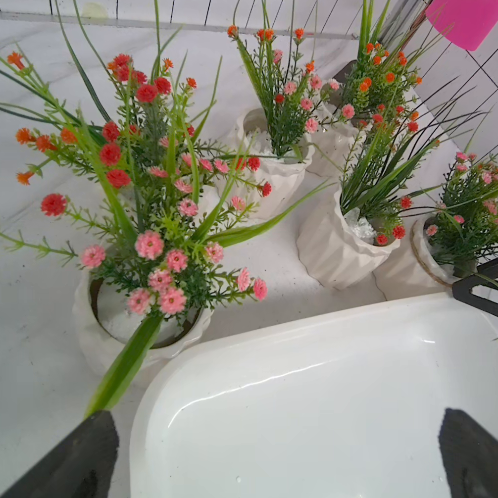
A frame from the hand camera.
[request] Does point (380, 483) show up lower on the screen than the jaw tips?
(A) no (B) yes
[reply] (B)
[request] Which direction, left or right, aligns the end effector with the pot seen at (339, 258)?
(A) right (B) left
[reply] (A)
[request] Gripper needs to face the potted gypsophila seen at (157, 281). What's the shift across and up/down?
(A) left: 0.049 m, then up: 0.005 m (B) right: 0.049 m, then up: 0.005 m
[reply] (A)
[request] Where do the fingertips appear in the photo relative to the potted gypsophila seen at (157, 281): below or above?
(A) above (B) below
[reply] (B)
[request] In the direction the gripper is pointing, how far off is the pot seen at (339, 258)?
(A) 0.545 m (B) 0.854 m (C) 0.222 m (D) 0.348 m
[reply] (C)
